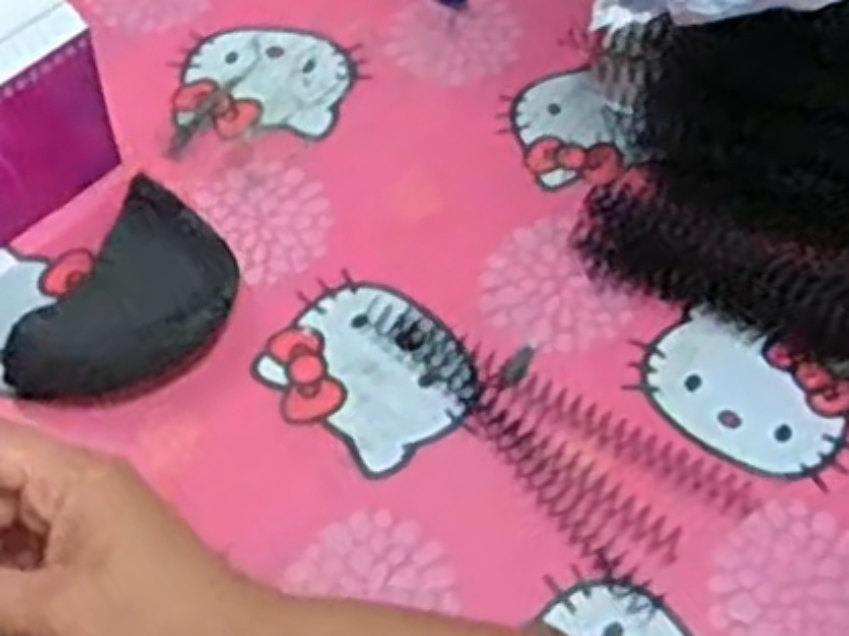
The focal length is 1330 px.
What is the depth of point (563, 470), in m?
0.508
